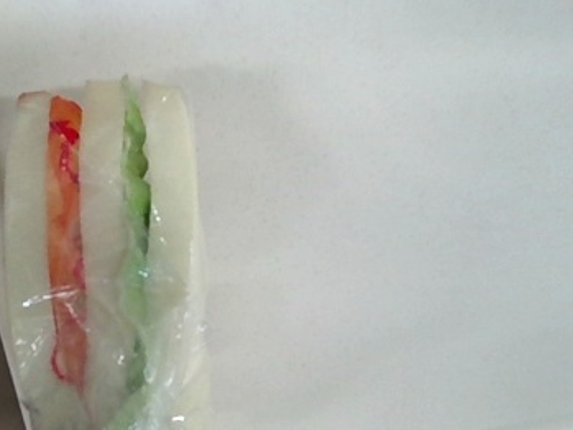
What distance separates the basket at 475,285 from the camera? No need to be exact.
can't see any basket
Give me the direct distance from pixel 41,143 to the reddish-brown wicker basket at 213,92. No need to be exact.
not found
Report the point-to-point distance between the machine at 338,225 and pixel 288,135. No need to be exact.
not in the image
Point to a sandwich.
102,314
